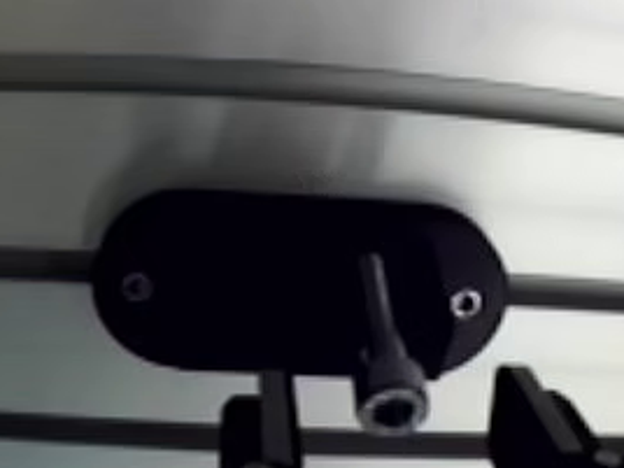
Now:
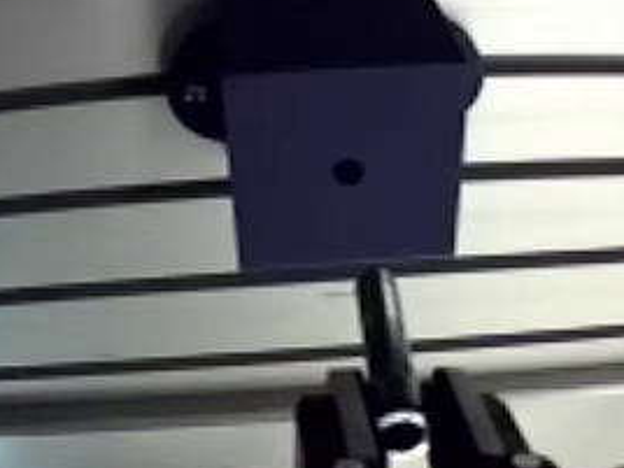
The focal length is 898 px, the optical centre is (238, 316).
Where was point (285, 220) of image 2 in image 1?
out of view
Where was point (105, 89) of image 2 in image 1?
out of view
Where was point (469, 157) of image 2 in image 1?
out of view
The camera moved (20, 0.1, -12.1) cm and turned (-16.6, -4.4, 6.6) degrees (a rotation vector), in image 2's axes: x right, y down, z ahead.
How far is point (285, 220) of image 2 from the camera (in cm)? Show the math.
Same point in image 1: out of view, so can't triangulate
Depth by eye ≈ 28.9 cm
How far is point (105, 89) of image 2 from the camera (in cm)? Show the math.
Same point in image 1: out of view, so can't triangulate
Depth by eye ≈ 34.0 cm
